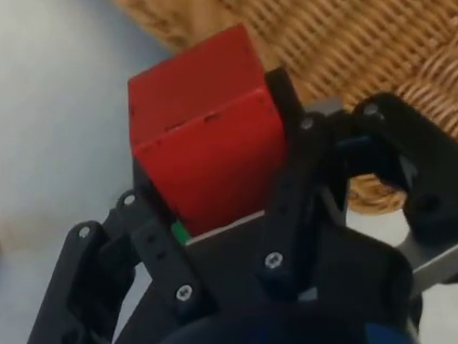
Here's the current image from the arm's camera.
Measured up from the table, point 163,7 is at 0.06 metres.
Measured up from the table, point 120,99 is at 0.00 metres.
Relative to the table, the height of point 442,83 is 0.02 metres.
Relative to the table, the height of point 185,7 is 0.05 metres.
